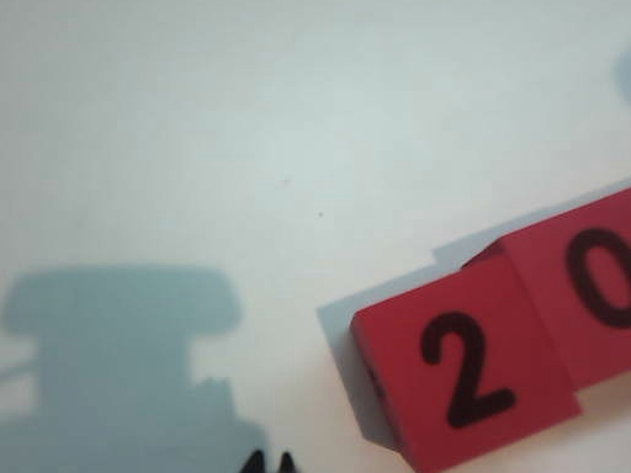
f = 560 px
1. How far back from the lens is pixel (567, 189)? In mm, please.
228 mm
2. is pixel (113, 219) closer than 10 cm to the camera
no
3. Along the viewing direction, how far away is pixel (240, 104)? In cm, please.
24.0 cm
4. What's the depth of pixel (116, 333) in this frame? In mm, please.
215 mm
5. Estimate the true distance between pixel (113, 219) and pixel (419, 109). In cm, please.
13.4 cm
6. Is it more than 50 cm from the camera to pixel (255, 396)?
no
